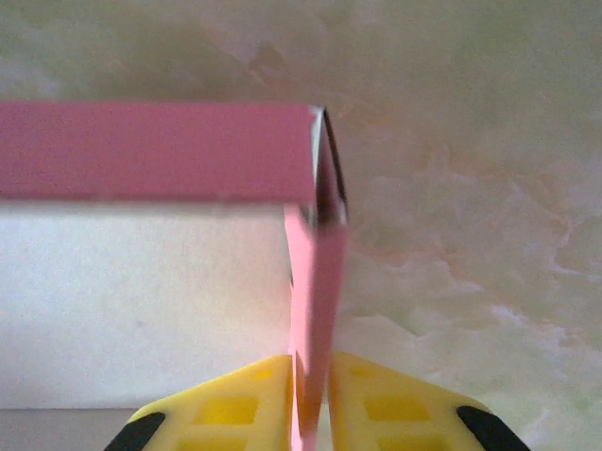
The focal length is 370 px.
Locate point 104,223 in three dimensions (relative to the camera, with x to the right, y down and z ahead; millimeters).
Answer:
(-60, -1, 112)

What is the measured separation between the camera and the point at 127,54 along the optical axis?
93 millimetres

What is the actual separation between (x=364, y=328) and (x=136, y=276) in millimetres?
80

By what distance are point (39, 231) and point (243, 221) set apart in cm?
6.3

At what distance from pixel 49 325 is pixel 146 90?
3.55 inches

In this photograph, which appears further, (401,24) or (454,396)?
(401,24)

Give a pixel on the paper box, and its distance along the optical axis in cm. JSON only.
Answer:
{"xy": [142, 301], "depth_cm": 12.4}

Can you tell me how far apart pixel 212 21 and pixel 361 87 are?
4.1cm

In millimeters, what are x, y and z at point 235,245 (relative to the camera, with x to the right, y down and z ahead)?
(-21, 6, 116)

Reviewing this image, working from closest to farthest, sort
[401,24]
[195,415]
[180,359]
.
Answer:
[195,415] → [401,24] → [180,359]

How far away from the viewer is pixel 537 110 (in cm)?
10.1

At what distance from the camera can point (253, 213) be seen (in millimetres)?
112

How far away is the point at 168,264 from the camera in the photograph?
11.8 cm

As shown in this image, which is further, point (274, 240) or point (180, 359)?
point (180, 359)

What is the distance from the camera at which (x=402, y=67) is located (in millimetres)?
96

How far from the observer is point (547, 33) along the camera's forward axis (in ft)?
0.305

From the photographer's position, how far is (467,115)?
101 mm

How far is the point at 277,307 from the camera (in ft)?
0.416
